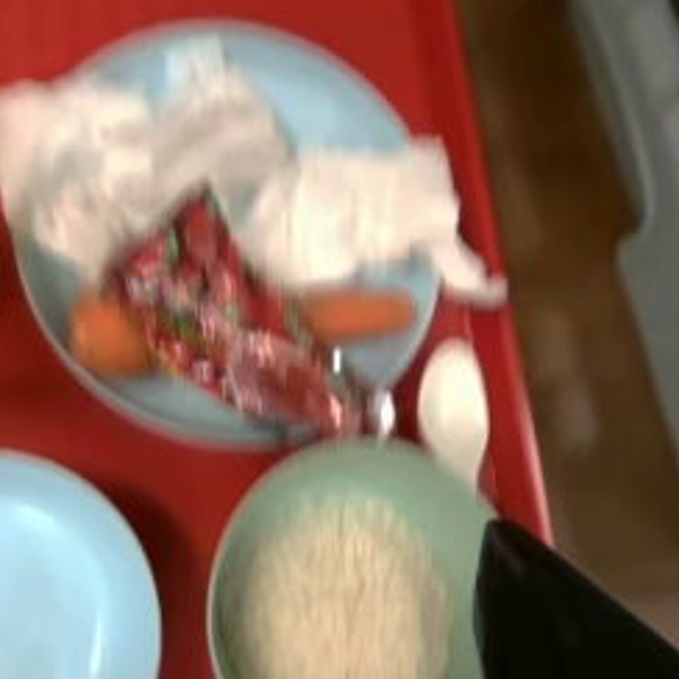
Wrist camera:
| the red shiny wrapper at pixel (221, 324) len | 96 mm. |
